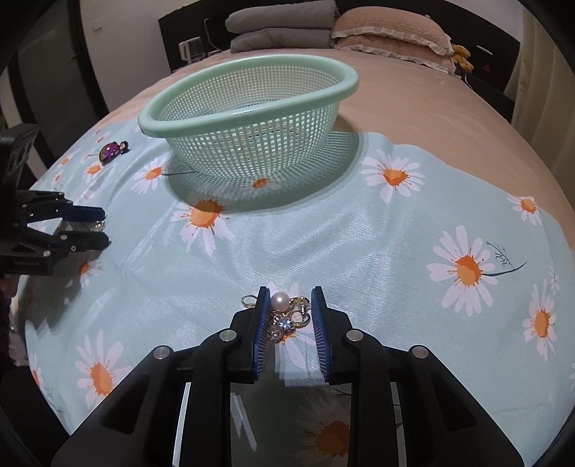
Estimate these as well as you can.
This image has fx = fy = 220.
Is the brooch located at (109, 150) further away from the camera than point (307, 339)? Yes.
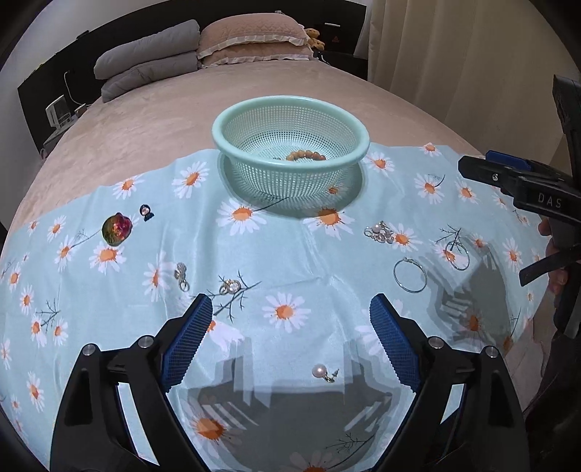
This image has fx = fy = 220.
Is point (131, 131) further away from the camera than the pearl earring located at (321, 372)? Yes.
